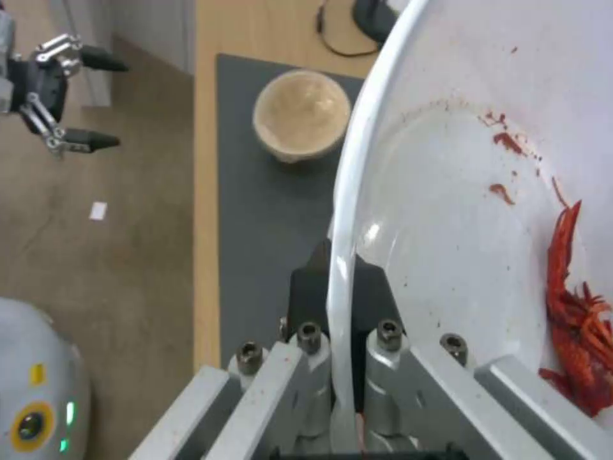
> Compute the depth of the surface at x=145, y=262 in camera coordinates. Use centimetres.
Around 120.8 centimetres.
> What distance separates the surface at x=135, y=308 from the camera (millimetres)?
1142 millimetres.
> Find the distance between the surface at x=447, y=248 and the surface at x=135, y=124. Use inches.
Best guess: 61.5 inches.
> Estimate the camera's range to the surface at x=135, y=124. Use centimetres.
Around 141.7 centimetres.
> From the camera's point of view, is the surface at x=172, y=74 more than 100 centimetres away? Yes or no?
Yes.
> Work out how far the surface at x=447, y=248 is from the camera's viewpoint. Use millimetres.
I'd say 180 millimetres.
